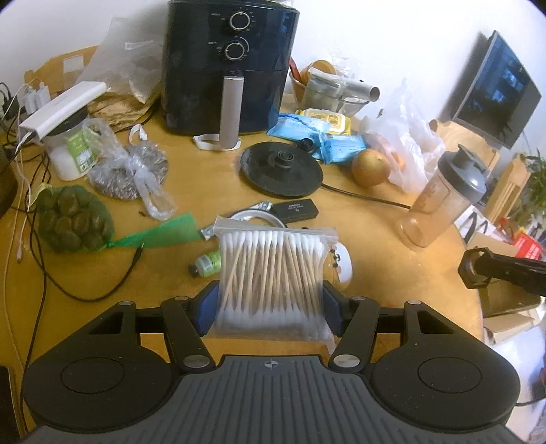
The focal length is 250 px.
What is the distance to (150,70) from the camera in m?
0.391

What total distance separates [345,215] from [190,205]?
23.0 cm

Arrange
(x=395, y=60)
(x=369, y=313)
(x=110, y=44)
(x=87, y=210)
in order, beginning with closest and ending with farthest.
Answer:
1. (x=369, y=313)
2. (x=87, y=210)
3. (x=110, y=44)
4. (x=395, y=60)

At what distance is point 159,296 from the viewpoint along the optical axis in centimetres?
24.3

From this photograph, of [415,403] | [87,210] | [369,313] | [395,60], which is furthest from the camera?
[395,60]

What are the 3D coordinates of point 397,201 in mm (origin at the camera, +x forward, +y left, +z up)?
(424, -222, 51)

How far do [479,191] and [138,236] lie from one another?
0.437m

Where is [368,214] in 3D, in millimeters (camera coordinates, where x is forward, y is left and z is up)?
(391, -150, 25)

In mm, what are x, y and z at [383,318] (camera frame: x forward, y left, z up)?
(88, -42, -34)

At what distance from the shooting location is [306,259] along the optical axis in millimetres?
138

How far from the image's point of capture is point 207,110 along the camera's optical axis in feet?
1.295

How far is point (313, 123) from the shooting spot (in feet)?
1.540

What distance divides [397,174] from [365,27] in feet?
1.736

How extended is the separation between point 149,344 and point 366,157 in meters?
0.416

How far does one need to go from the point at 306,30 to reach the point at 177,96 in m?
0.435

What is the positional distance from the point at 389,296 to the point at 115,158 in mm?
445

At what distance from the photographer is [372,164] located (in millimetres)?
403

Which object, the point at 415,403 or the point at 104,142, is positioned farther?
the point at 104,142

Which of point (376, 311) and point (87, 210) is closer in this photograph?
point (376, 311)

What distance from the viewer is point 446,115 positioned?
2.724 ft

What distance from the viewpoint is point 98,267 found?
248 millimetres

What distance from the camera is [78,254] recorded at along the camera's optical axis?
0.251 m
